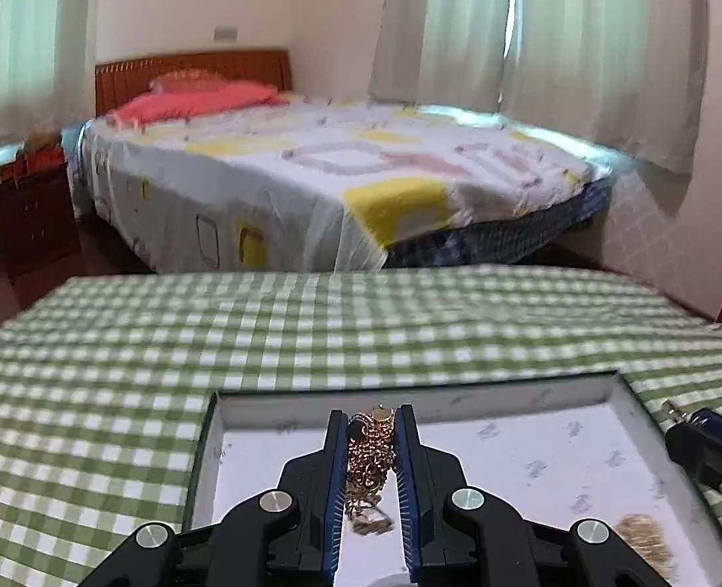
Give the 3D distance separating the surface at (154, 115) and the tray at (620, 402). roughly 2.04 m
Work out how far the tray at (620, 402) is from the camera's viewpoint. roughly 0.29 m
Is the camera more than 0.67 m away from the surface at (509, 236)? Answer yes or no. yes
